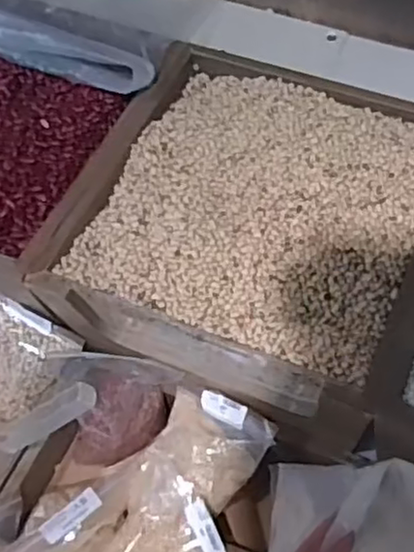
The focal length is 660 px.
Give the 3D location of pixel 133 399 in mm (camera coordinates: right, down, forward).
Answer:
(-76, 133, 731)

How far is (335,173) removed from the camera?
2.092ft

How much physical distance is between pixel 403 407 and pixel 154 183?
329 mm

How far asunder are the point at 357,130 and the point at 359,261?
0.153m

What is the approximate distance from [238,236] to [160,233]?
7.9cm

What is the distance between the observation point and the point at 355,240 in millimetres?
605

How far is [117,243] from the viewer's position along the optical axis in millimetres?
666

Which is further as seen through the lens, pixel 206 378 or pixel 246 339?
pixel 206 378

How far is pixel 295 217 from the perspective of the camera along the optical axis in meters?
0.618

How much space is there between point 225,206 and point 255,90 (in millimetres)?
165

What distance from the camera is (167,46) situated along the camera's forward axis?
30.28 inches

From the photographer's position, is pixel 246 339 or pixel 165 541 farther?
pixel 165 541

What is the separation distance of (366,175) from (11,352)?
428 millimetres

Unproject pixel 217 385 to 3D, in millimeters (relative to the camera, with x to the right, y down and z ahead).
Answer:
(13, 113, 690)

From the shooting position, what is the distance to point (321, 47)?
80.9 centimetres

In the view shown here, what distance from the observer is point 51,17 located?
0.776 m

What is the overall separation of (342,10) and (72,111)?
355 mm

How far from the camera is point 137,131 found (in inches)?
28.42

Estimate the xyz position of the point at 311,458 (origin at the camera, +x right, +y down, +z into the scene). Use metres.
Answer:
(0.118, 0.202, 0.728)

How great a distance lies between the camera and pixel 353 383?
552 mm
